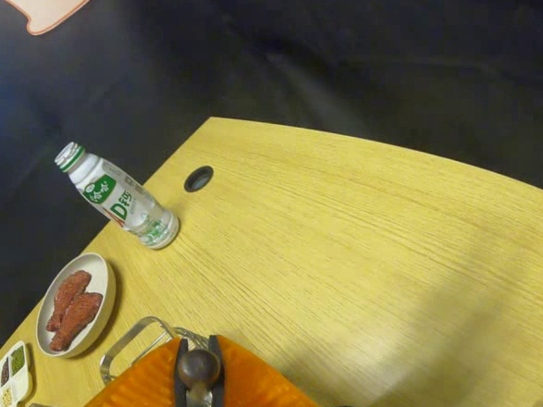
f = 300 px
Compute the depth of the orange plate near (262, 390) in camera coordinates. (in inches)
3.6 in
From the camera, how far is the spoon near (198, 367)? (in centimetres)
9.2 cm
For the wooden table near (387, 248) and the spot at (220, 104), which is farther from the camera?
the spot at (220, 104)
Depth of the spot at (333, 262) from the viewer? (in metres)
0.246 m
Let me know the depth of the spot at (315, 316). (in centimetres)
22.0 cm
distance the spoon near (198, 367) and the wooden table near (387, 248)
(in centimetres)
18.3 cm
